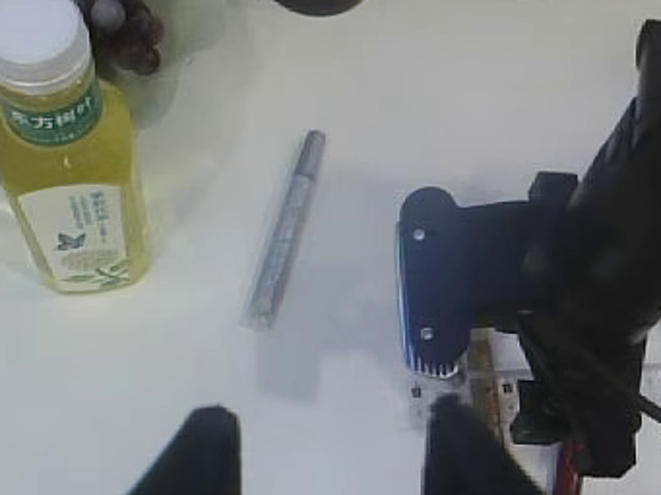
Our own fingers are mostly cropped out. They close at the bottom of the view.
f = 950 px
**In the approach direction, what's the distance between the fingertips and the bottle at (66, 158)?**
about 28.7 cm

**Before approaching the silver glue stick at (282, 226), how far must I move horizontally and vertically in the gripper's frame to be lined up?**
left: 2.5 cm / down: 12.6 cm

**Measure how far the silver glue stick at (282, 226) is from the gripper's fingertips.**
about 42.8 cm

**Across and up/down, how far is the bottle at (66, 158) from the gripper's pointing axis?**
left: 11.1 cm / down: 4.8 cm

